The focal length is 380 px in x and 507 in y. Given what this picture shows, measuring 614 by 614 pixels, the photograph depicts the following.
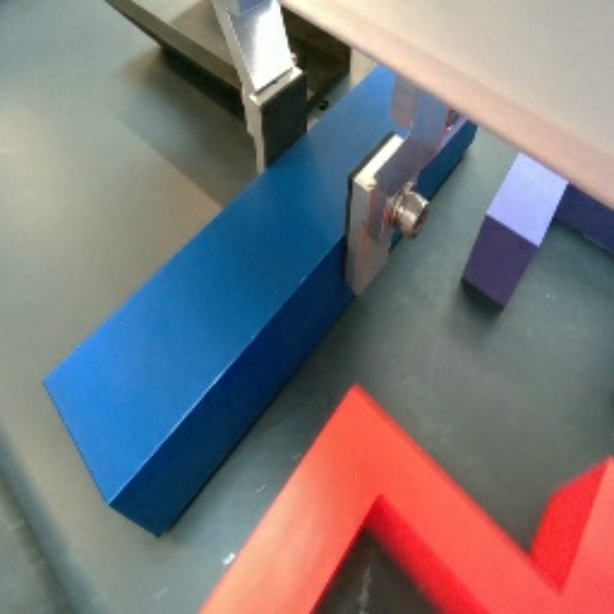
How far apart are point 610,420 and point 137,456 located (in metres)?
0.16

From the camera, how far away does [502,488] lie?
5.00 inches

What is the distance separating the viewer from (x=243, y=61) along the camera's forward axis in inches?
5.43

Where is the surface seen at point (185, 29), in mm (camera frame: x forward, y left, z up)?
(251, 77, 140)

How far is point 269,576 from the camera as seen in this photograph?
0.09m

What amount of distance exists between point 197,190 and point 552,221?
0.17 meters

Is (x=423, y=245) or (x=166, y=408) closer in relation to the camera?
(x=166, y=408)

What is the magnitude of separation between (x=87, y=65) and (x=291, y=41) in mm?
138

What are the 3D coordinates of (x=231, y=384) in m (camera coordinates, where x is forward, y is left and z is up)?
(0.127, 0.023, -0.020)

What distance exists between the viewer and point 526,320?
6.06 inches

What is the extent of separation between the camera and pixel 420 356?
149 millimetres

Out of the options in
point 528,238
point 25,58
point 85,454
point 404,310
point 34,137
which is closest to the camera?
point 85,454

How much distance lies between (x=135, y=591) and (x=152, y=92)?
20.8cm

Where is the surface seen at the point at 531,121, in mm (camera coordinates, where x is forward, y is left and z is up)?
(58, -36, 22)

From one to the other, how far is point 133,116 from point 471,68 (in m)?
0.21

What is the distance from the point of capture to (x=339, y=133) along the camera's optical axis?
16.7 cm

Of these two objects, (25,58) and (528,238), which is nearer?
(528,238)

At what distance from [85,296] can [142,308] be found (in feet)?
0.18

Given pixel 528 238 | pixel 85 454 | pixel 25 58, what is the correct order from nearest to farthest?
pixel 85 454, pixel 528 238, pixel 25 58

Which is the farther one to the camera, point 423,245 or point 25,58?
point 25,58

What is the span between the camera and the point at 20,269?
0.579 feet

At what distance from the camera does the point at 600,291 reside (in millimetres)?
158

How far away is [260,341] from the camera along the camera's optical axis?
0.13 m
